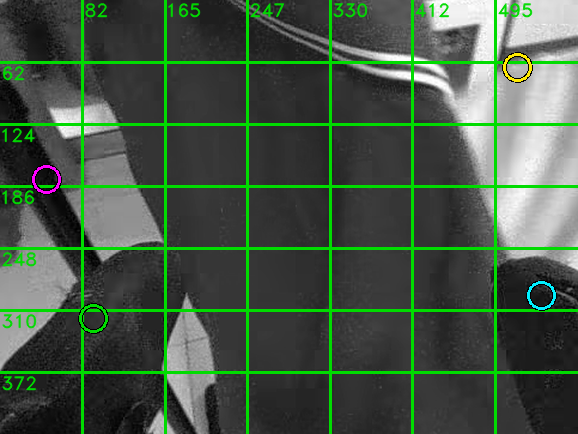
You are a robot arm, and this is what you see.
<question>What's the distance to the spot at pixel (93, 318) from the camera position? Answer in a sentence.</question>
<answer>It's 2.8 inches away.</answer>
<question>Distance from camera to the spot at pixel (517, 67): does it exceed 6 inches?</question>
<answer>Yes.</answer>
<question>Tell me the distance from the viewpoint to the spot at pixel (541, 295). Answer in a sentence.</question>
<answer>The camera is 3.2 inches from the spot at pixel (541, 295).</answer>
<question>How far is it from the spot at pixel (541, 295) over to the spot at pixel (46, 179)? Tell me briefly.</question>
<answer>12.2 inches or so.</answer>
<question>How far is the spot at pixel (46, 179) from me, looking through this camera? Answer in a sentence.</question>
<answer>The depth is 12.4 inches.</answer>
